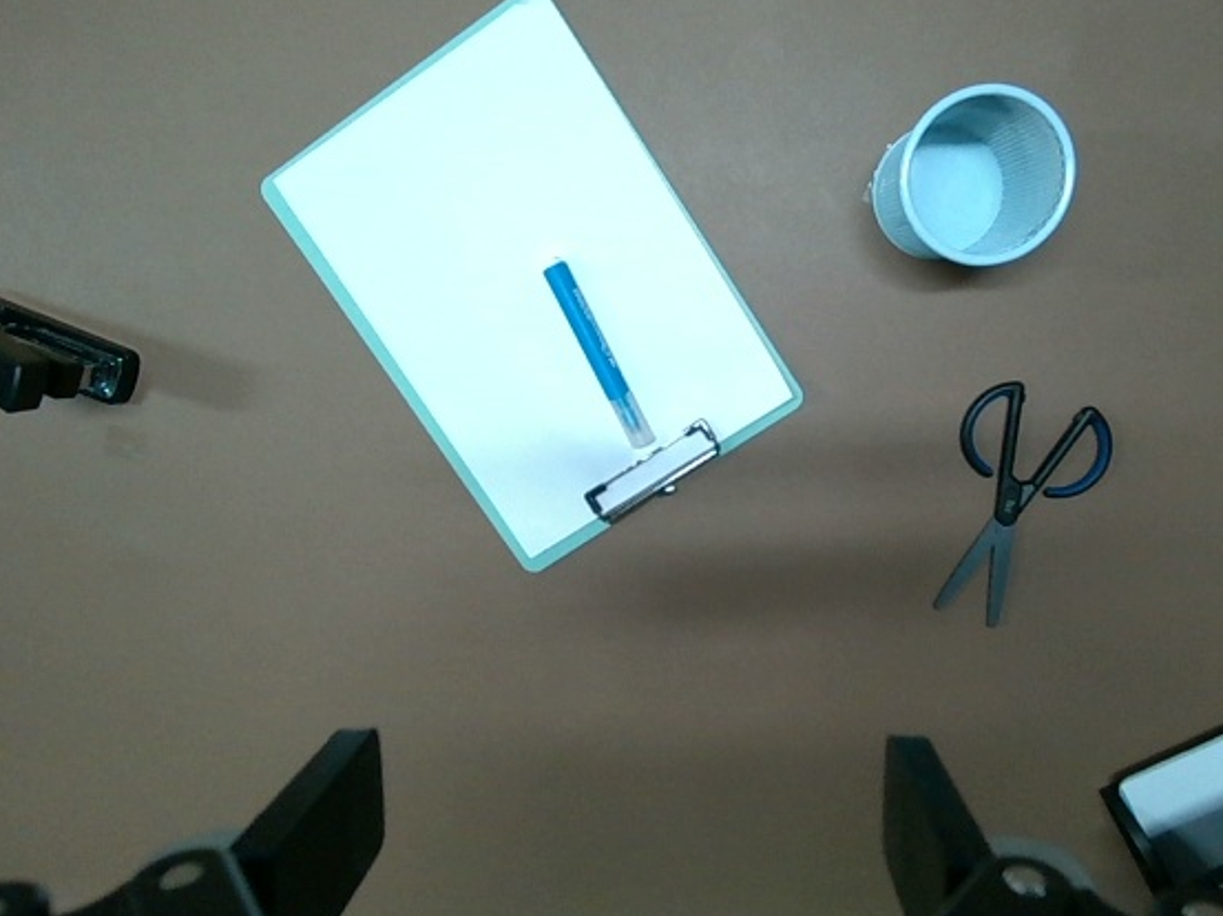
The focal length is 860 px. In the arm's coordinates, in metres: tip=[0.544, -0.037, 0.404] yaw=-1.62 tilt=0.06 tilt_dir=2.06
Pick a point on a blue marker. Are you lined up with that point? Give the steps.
Blue marker: at (562, 282)
Going straight down, the gripper lands at: (703, 450)
Gap right in the image ≈ -0.086 m
Gap up in the image ≈ 0.108 m
Image right, in the arm's axes = (cos(yaw), sin(yaw)) = (cos(-1.62), sin(-1.62)) = (-0.049, -0.999)
Image up, in the arm's axes = (-sin(yaw), cos(yaw)) = (0.999, -0.049)
Move = gap right · image right + gap up · image up = -0.086 · (-0.049, -0.999) + 0.108 · (0.999, -0.049) = (0.112, 0.081) m
Target = tip + move = (0.544, -0.037) + (0.112, 0.081) = (0.656, 0.044) m
Distance to move = √(0.112² + 0.081²) = 0.138 m
Lined up (within 0.02 m)? 0.138 ≥ 0.02, so no
